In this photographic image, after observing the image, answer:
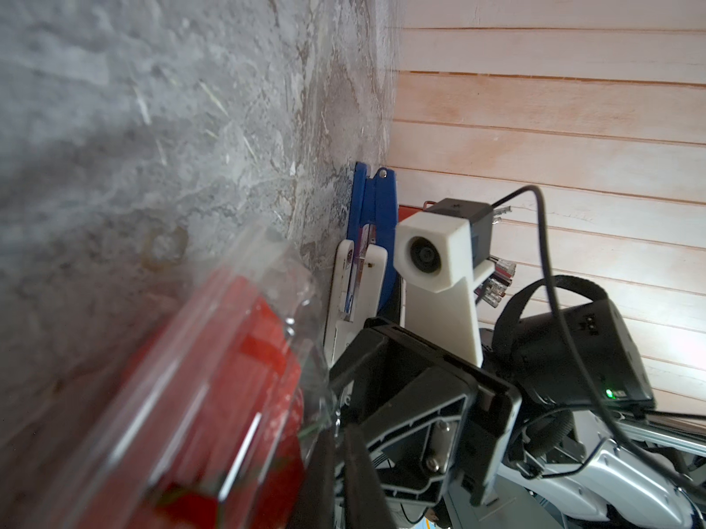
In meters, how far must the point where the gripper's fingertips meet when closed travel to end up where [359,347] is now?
0.08

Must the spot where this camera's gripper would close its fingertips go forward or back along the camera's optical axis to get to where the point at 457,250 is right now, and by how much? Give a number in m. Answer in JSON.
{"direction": "forward", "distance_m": 0.047}

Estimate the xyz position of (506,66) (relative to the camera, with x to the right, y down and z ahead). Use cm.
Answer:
(21.7, -26.4, 43.7)

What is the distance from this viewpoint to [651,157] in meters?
0.45

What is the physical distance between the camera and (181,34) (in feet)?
0.21

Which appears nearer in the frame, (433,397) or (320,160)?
(433,397)

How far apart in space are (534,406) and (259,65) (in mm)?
240

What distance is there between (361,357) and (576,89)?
0.49 meters

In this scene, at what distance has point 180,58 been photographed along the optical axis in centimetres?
6.6

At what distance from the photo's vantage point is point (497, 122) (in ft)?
1.55

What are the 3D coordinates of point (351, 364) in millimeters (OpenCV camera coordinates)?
(-1, 53, 167)

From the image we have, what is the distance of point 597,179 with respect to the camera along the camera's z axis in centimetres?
47.8

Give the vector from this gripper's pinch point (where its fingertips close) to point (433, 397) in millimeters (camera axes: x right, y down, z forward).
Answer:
(42, 6, 45)

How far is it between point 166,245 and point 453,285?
0.434 feet

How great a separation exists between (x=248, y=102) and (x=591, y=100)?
0.53 meters

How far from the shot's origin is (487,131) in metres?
0.48

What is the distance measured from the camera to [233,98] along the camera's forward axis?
86 millimetres

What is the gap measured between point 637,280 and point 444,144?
0.41 metres

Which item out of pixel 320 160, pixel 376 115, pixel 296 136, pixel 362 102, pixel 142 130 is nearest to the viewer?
pixel 142 130

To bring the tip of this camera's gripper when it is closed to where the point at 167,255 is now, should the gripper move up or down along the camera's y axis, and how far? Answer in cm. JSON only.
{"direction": "up", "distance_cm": 5.4}

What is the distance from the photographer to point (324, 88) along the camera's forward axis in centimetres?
15.5

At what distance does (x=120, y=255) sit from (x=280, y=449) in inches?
2.30

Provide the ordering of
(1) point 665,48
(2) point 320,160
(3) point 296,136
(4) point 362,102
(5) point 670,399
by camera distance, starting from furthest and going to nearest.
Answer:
(5) point 670,399
(1) point 665,48
(4) point 362,102
(2) point 320,160
(3) point 296,136

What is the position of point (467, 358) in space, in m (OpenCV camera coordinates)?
(0.065, 0.051, 0.173)

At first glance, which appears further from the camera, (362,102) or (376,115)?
(376,115)

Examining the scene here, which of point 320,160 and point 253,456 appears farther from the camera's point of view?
point 320,160

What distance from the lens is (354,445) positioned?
82 mm
